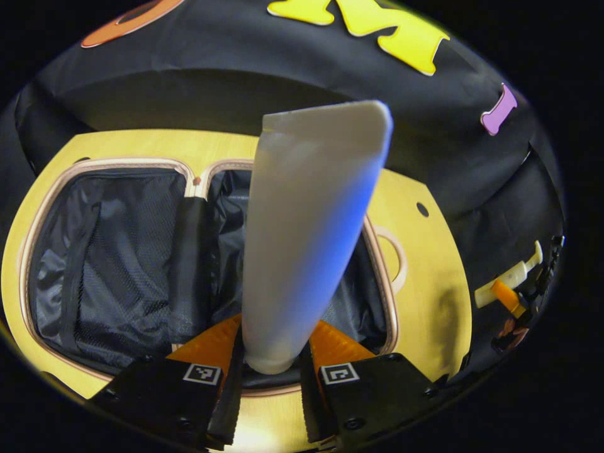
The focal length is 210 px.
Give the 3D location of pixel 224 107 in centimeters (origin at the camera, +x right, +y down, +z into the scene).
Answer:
(-13.1, -24.7, 28.2)

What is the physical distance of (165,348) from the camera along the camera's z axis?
118 millimetres

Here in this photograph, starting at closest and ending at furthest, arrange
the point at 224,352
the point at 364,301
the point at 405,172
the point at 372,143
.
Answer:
the point at 372,143, the point at 224,352, the point at 364,301, the point at 405,172

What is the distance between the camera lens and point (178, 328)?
11.3 cm

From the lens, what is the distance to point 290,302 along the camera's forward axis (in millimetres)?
65

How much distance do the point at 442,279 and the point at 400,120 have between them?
1.418ft

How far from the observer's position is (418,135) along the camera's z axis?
1.282 ft

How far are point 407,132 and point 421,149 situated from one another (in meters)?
0.095

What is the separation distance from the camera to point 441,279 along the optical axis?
1.275 feet

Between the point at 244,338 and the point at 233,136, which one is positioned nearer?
the point at 244,338

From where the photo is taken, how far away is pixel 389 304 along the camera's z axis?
0.625ft

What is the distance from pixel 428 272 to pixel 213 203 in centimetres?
45.6

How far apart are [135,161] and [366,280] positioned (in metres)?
0.341

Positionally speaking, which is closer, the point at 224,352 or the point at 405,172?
the point at 224,352

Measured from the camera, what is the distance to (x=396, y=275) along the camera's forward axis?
1.100 feet

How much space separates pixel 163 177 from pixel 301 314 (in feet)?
0.788

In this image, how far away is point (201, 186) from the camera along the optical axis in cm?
18.8

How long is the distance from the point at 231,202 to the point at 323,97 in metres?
0.275

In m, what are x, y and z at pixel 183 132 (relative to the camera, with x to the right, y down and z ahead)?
(-0.235, -0.223, 0.312)

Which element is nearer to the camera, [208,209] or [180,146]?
[208,209]

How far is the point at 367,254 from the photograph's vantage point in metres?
0.238

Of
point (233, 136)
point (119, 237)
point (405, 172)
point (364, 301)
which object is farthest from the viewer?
point (405, 172)

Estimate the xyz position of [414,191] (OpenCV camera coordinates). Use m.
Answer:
(0.355, -0.121, 0.541)
